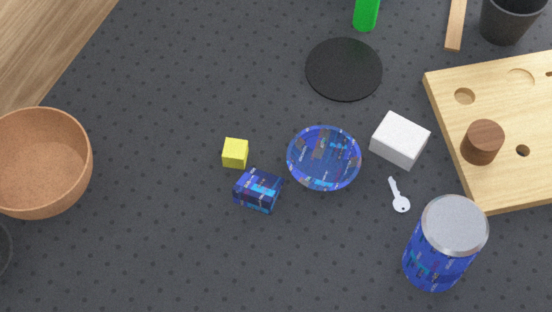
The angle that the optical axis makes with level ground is 62°.
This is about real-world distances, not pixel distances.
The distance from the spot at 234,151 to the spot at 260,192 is 62 millimetres.
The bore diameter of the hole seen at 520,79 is 36 millimetres.
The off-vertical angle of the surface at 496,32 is 9°.
